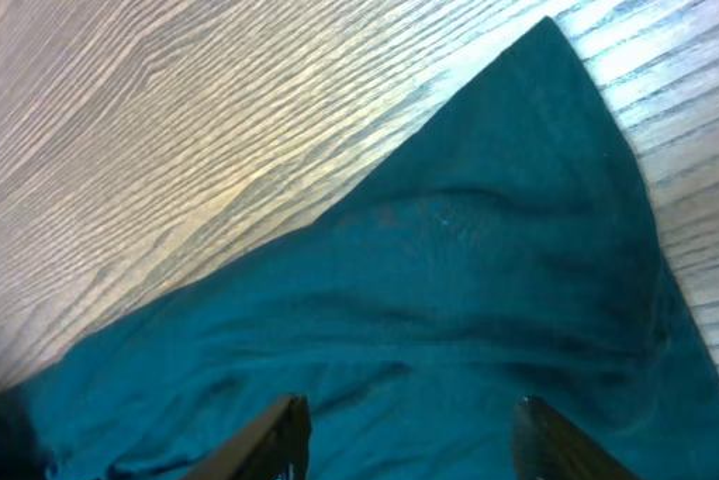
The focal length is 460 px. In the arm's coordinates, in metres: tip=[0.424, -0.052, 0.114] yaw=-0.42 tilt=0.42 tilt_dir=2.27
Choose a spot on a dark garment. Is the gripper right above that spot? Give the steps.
Dark garment: at (473, 290)
Spot straight below the gripper: (509, 270)
Offset right in the image ≈ -0.016 m
Offset up in the image ≈ -0.011 m
Image right, in the arm's axes = (cos(yaw), sin(yaw)) = (cos(-0.42), sin(-0.42)) = (0.913, -0.408)
Image up, in the arm's axes = (-sin(yaw), cos(yaw)) = (0.408, 0.913)
Move = offset right × image right + offset up × image up = -0.016 × (0.913, -0.408) + (-0.011) × (0.408, 0.913) = (-0.019, -0.004) m
Target = tip + move = (0.424, -0.052) + (-0.019, -0.004) = (0.405, -0.056) m
Length of the move = √((-0.019)² + (-0.004)²) = 0.019 m
Lined up (within 0.02 m)? 0.019 < 0.02, so yes
